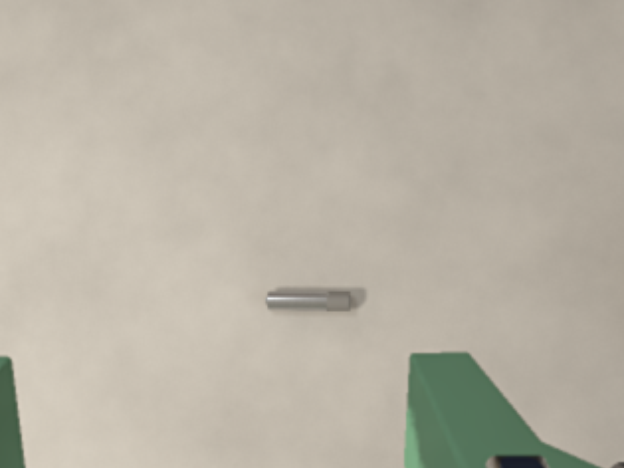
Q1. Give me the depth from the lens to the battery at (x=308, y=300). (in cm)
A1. It's 36.9 cm away.

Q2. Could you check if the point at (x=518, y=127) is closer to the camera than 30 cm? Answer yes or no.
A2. No.

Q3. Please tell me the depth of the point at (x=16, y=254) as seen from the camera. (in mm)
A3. Estimated at 399 mm.

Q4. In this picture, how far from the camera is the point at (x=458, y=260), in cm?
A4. About 37.5 cm from the camera.

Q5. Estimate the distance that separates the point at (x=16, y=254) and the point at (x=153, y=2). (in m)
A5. I get 0.166 m.

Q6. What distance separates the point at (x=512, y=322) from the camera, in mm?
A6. It's 368 mm away.

